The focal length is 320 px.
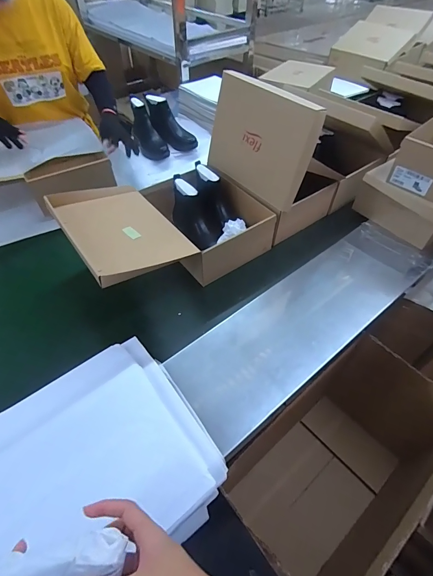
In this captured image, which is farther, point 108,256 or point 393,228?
point 393,228

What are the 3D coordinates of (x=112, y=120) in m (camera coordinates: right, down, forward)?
(-0.353, -0.571, 1.079)

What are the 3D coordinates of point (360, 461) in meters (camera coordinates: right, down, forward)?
(0.560, 0.676, 1.233)

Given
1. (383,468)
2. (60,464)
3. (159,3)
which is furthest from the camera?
(159,3)

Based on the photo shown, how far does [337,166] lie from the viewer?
114.6 cm

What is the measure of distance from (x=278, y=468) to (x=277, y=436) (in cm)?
10.9

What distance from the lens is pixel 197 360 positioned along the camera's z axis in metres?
0.704

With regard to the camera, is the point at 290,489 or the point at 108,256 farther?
the point at 290,489

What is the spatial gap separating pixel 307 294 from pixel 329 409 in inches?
28.70

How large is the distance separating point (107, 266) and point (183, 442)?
38.9cm

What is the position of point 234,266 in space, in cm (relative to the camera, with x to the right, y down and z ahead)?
(5.3, -6.2, 92.4)

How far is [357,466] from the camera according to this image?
1.231 metres

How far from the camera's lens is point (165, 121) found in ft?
4.107

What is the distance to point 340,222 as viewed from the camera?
1037 mm

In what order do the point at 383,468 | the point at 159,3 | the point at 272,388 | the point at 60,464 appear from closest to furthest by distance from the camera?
1. the point at 60,464
2. the point at 272,388
3. the point at 383,468
4. the point at 159,3

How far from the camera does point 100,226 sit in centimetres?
78.5

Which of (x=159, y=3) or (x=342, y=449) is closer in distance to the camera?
(x=342, y=449)

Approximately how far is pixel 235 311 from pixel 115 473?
41.8 cm

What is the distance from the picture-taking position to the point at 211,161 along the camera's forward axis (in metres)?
1.036

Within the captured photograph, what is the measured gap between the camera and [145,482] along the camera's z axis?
1.784 ft

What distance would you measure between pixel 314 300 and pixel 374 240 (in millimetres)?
308

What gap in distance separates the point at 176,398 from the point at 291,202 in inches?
22.59

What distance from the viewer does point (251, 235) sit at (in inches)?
34.35
